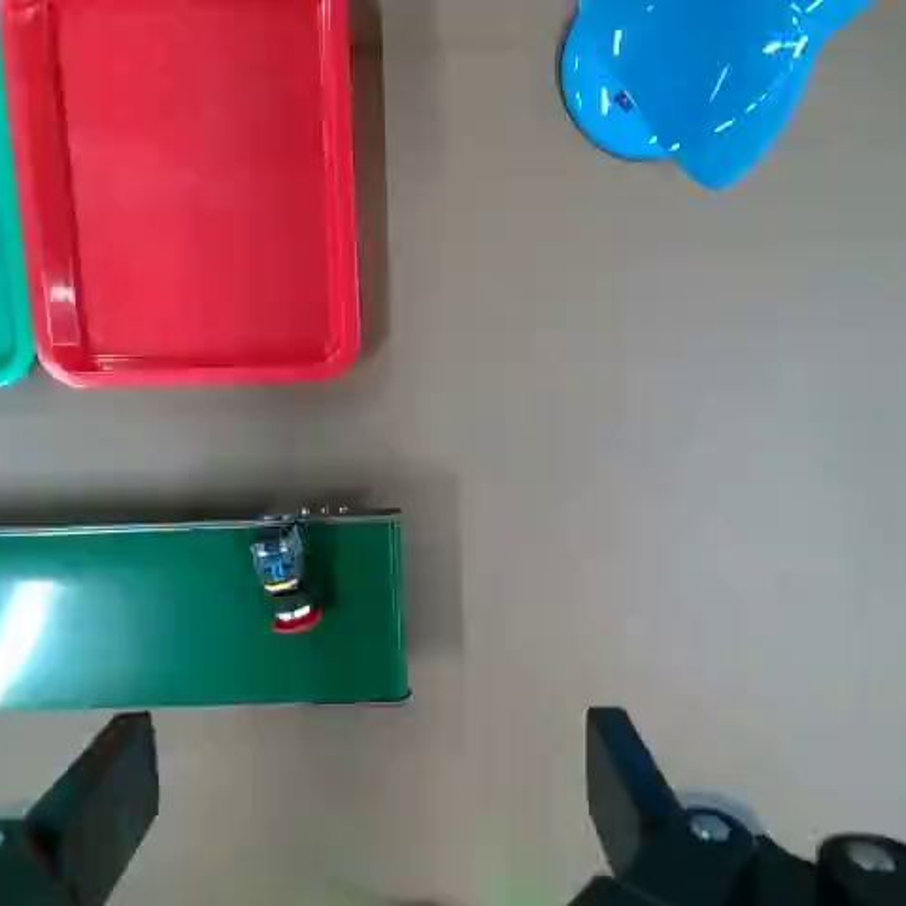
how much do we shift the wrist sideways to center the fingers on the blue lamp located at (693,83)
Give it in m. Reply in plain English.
The arm's lateral step to align the jaws with the blue lamp located at (693,83) is 0.120 m right.
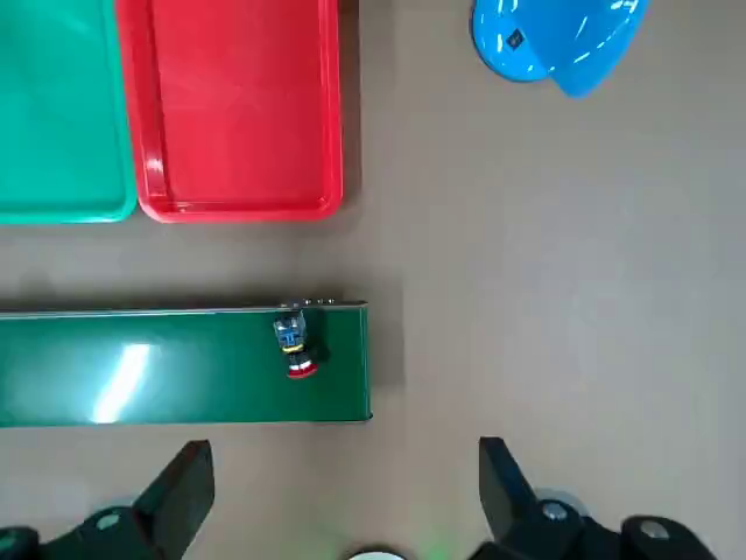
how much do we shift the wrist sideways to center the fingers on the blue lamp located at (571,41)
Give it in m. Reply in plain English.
The arm's lateral step to align the jaws with the blue lamp located at (571,41) is 0.132 m right.
